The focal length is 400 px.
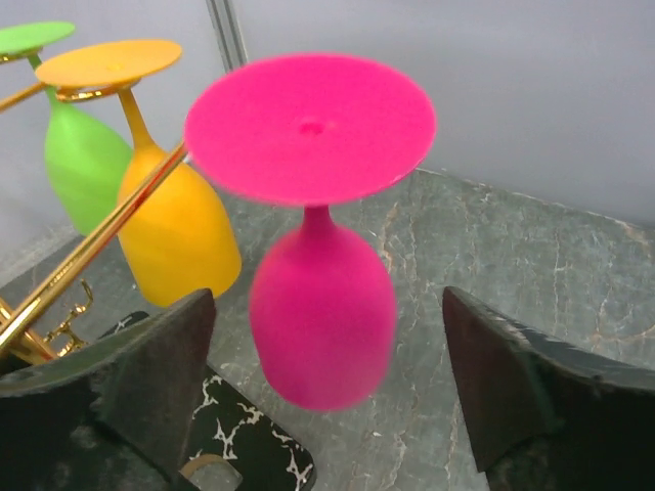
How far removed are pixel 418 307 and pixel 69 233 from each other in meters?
0.492

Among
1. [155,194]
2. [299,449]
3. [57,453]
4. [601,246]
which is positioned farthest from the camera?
[601,246]

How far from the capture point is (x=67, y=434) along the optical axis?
6.6 cm

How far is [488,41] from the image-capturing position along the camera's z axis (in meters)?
0.484

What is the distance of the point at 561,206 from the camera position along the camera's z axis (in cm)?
50.9

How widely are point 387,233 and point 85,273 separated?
391 millimetres

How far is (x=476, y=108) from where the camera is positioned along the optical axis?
1.787ft

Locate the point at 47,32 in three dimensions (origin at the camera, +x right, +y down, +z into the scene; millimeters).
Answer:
(-219, -163, 302)

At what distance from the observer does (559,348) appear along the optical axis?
0.294 ft

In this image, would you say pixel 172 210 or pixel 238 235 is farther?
pixel 238 235

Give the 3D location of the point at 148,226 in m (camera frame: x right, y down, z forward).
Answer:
(-0.120, -0.012, 0.257)

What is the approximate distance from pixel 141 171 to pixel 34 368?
196 mm

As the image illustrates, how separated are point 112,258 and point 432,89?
0.495 m

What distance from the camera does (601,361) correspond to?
82 millimetres

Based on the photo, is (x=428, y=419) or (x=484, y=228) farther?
(x=484, y=228)

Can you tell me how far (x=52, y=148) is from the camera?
0.335 m

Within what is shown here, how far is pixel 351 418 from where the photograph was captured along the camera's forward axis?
0.344 meters
